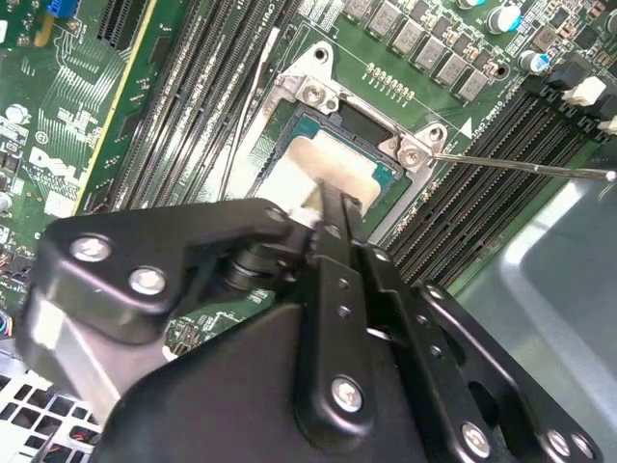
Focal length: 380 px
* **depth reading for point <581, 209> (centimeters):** 16
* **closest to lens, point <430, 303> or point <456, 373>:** point <456, 373>
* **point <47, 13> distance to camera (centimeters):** 13
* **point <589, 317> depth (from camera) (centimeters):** 13
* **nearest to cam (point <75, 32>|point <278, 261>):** point <278, 261>
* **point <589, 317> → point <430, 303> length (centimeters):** 7
